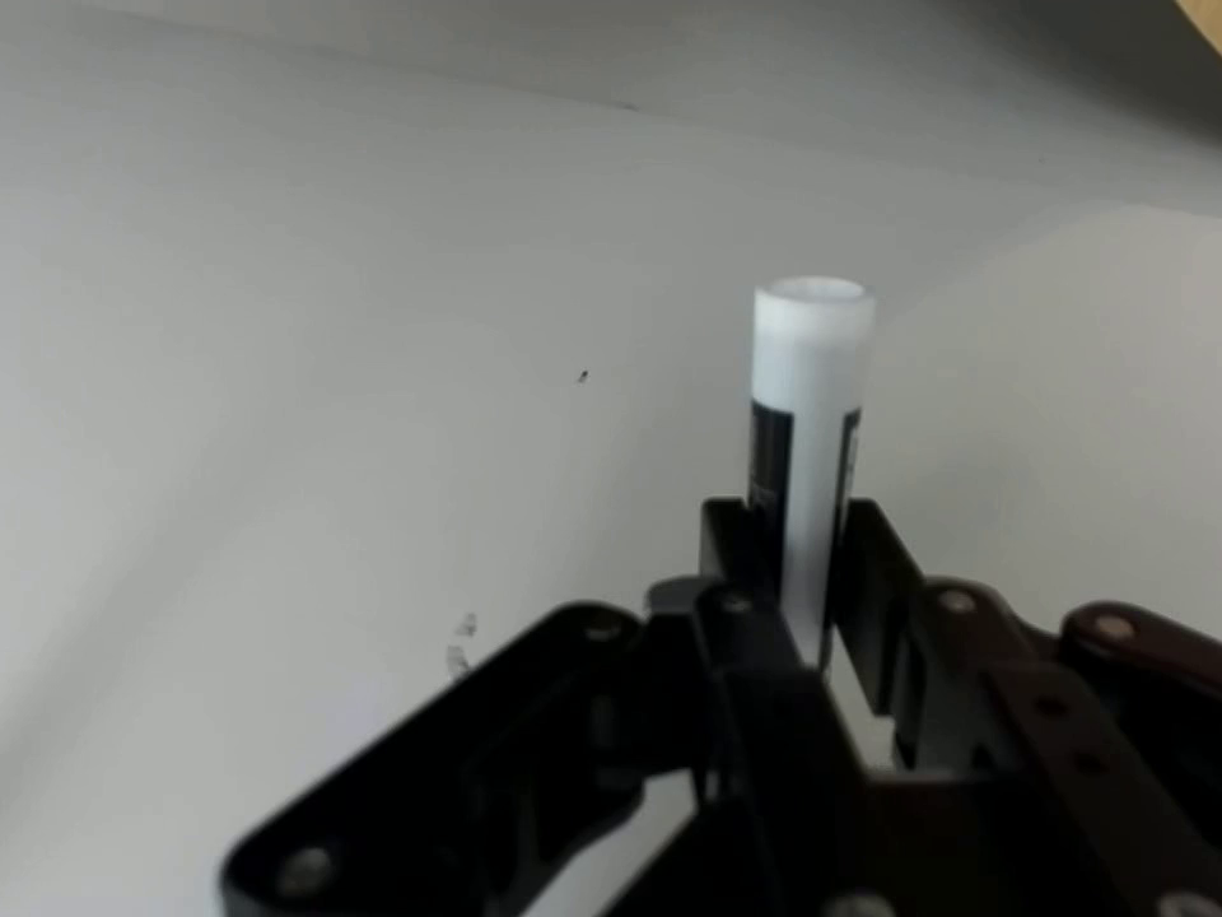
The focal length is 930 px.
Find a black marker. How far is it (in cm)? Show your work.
Position in the image: (810, 344)
Edge pixels: (748, 466), (853, 472)
Span in the image = √((853 − 748)² + (472 − 466)²) = 105 px
Actual span ≈ 1.7 cm
Distance = focal length × actual span ÷ span in the image = 930 × 1.7 ÷ 105 = 15.1 cm
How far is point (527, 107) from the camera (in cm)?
49.9
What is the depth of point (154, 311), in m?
0.318
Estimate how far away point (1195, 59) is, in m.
0.781
